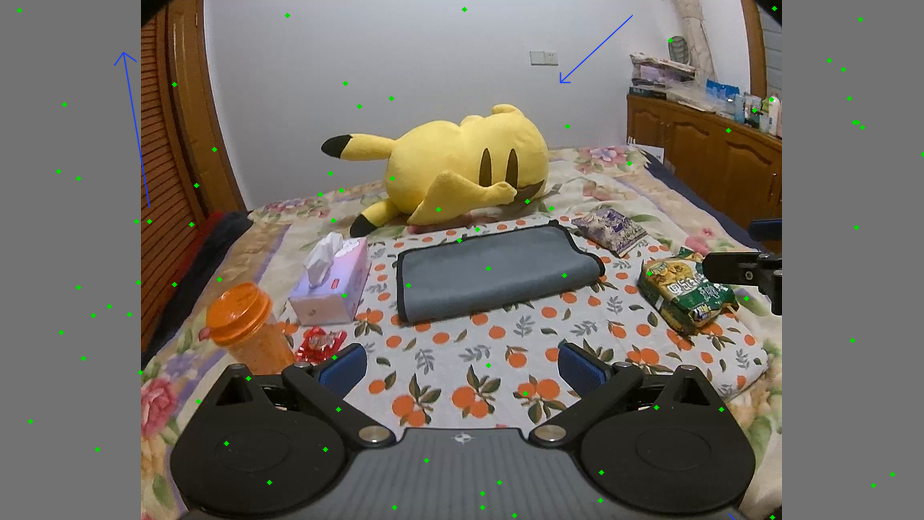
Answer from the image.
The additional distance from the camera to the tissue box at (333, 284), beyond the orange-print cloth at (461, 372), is sixty-two millimetres.
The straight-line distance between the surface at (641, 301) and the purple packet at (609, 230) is one hundred sixty-three millimetres.
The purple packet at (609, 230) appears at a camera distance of four hundred eighty-one millimetres.
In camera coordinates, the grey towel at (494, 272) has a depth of four hundred thirty-five millimetres.
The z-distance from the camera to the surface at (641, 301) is three hundred sixty-seven millimetres.
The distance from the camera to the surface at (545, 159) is six hundred twenty-eight millimetres.
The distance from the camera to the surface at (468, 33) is one thousand one hundred ninety-nine millimetres.
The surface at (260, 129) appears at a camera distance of one thousand two hundred eighty-five millimetres.
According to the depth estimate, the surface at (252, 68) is one thousand forty-seven millimetres from the camera.
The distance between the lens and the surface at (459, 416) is two hundred seventy-four millimetres.
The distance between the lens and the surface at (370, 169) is one thousand five hundred eighty-seven millimetres.
